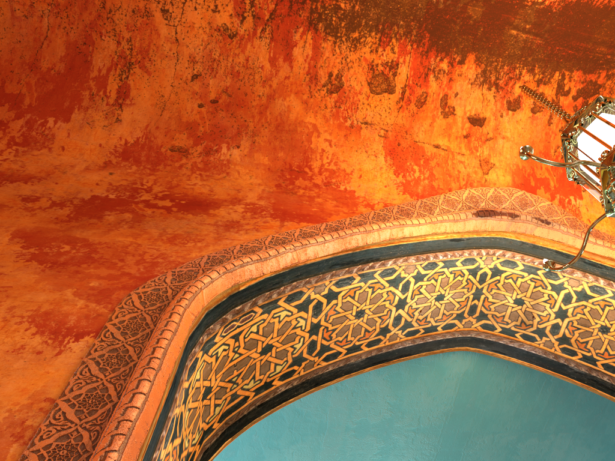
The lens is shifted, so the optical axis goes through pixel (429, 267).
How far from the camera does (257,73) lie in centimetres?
365

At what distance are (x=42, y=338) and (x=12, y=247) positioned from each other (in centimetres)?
74

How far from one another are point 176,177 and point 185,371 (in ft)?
5.13

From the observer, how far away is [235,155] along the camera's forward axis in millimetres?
3450

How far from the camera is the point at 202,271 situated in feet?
8.05

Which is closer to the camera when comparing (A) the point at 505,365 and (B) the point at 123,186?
(B) the point at 123,186

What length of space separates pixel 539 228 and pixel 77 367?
114 inches

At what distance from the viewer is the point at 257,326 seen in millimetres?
2791

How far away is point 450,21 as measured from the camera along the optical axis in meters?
3.75

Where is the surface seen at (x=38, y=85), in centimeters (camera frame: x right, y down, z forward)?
(-253, -116, 327)

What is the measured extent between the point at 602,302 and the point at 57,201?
355 cm

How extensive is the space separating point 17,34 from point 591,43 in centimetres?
397

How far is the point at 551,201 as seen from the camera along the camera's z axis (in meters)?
3.95

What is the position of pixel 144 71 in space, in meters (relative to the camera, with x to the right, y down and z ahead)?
(-1.96, -1.33, 3.47)

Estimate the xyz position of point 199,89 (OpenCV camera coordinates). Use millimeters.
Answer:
(-1627, -1234, 3544)

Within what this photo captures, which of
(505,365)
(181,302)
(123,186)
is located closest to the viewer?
(181,302)

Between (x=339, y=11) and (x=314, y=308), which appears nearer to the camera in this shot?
(x=314, y=308)

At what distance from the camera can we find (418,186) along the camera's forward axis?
12.3 feet

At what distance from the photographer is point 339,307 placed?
129 inches

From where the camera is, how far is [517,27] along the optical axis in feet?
12.6

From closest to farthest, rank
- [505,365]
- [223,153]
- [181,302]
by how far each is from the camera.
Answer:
1. [181,302]
2. [223,153]
3. [505,365]

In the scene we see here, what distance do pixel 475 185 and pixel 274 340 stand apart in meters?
1.86

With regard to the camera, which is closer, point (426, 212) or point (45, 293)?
point (45, 293)
